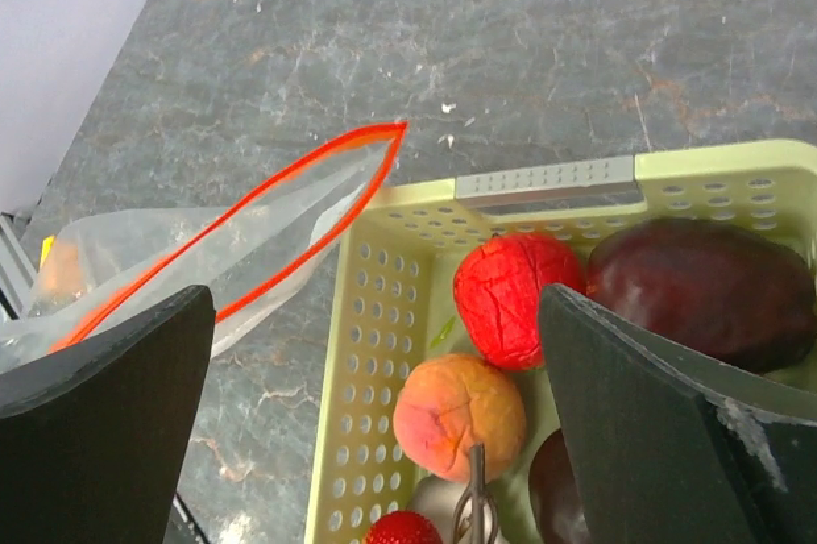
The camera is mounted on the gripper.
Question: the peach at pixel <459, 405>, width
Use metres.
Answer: Just about 0.062 metres.

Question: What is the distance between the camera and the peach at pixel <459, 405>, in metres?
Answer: Estimated at 0.261 metres.

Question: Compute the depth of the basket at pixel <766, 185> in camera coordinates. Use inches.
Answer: I'd estimate 8.2 inches.

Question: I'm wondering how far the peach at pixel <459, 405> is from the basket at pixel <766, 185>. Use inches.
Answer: Roughly 6.0 inches in a straight line.

